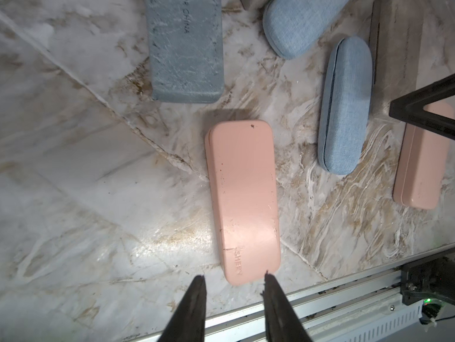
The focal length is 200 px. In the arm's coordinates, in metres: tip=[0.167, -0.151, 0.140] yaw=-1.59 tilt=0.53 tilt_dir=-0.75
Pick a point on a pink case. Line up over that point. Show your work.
Pink case: pixel (242, 200)
Where the gripper would land: (193, 211)
Gap right in the picture: about 0.045 m
Gap up in the picture: about 0.014 m
Picture right, in the arm's axes = (cos(yaw), sin(yaw)) = (cos(-1.59), sin(-1.59)) = (-0.019, -1.000)
Picture up, in the arm's axes = (-sin(yaw), cos(yaw)) = (1.000, -0.019)
Move = gap right * picture right + gap up * picture up = 0.045 * (-0.019, -1.000) + 0.014 * (1.000, -0.019) = (0.013, -0.045) m
Target = tip + move = (0.167, -0.151) + (0.013, -0.045) = (0.180, -0.196) m
Length of the move = sqrt(0.013^2 + (-0.045)^2) = 0.047 m
Lined up before the move (within 0.02 m)? 0.047 >= 0.02, so no
